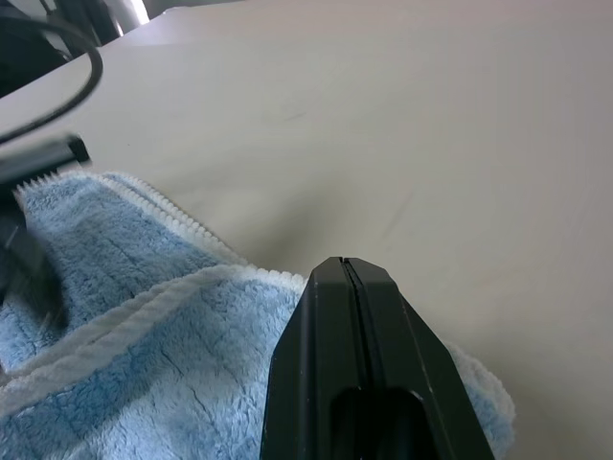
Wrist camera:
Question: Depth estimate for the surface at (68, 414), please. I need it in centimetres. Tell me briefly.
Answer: 11.0 cm from the camera.

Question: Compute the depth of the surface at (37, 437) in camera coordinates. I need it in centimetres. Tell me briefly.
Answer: Looks like 10.7 cm.

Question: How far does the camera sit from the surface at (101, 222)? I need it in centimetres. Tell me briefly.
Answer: Around 18.3 cm.

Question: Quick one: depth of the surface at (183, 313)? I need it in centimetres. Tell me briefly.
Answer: 12.2 cm or so.

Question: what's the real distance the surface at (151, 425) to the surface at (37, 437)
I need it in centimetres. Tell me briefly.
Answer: Around 3.4 cm.

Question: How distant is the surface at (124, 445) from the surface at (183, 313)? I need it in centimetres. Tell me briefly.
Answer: About 3.9 cm, straight-line.

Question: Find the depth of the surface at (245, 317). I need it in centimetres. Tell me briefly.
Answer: Around 11.8 cm.

